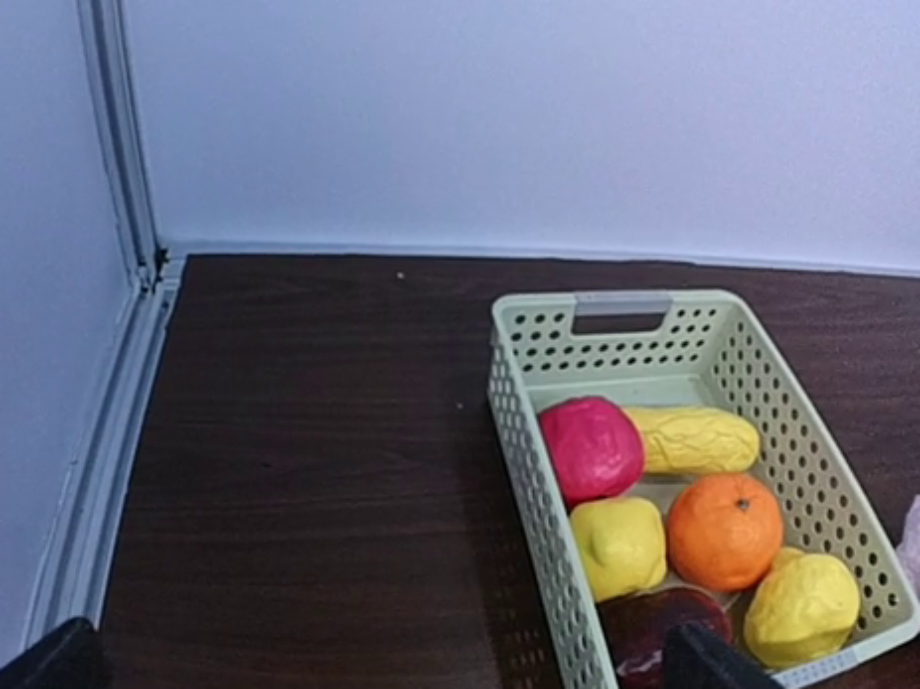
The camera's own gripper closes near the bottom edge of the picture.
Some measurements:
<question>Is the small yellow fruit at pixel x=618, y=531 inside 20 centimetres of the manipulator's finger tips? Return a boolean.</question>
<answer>false</answer>
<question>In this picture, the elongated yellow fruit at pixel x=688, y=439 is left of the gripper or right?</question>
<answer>right</answer>
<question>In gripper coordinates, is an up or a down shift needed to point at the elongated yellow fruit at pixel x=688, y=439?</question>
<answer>down</answer>
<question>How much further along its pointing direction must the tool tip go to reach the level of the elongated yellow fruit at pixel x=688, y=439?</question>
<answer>284 millimetres</answer>
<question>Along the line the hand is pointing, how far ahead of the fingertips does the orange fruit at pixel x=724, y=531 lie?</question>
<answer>198 millimetres</answer>
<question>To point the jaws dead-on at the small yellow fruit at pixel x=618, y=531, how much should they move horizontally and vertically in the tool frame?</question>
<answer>right: 126 millimetres; down: 151 millimetres</answer>
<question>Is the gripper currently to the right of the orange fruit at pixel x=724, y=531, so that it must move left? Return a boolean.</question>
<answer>false</answer>
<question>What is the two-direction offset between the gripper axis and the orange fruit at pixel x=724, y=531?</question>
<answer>right: 198 millimetres; down: 163 millimetres</answer>
